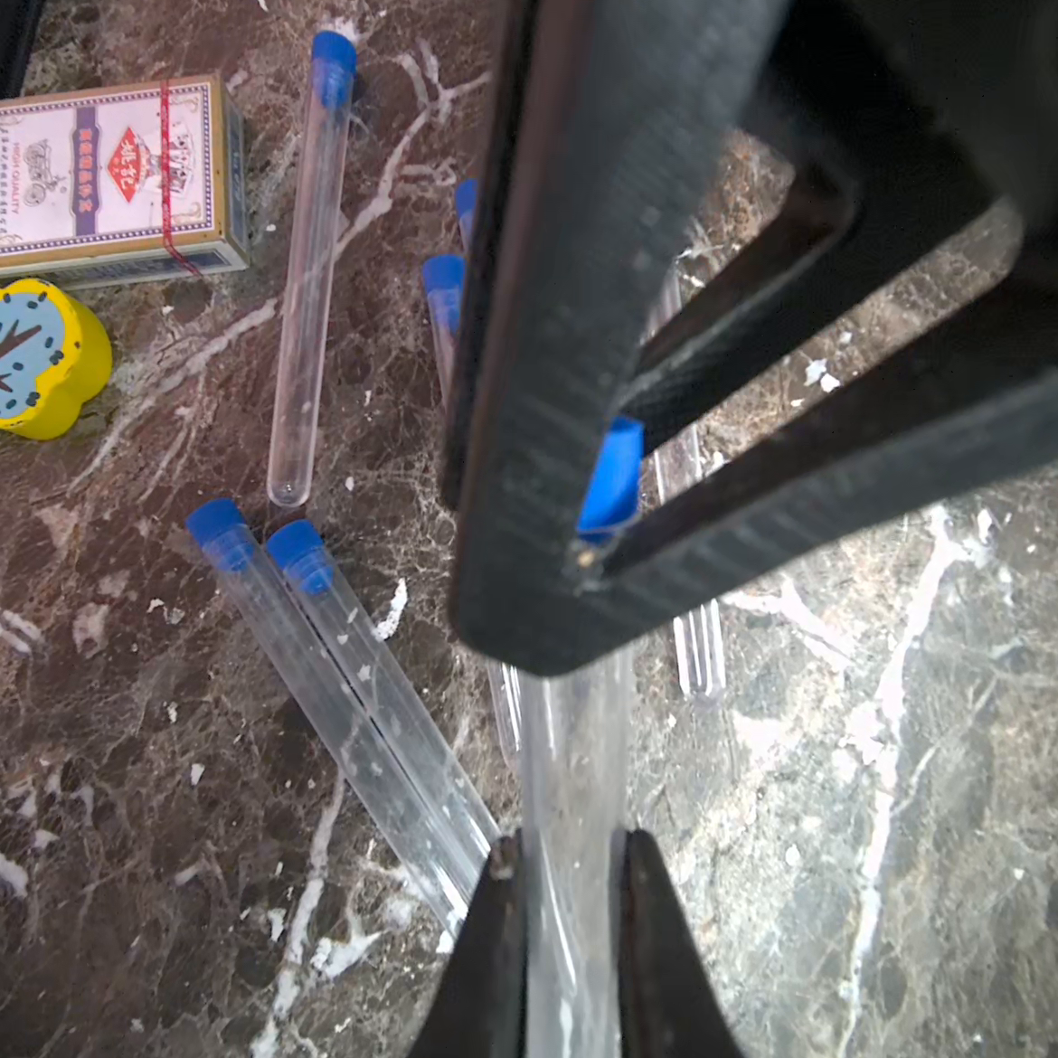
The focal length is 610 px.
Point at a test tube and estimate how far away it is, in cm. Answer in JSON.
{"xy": [331, 51], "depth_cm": 21.8}
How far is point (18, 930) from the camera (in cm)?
19.3
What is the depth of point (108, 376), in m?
0.217
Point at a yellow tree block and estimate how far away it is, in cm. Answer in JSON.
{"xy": [17, 376], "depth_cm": 20.2}
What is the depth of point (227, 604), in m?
0.207
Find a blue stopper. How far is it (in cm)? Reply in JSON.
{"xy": [295, 545], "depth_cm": 19.6}
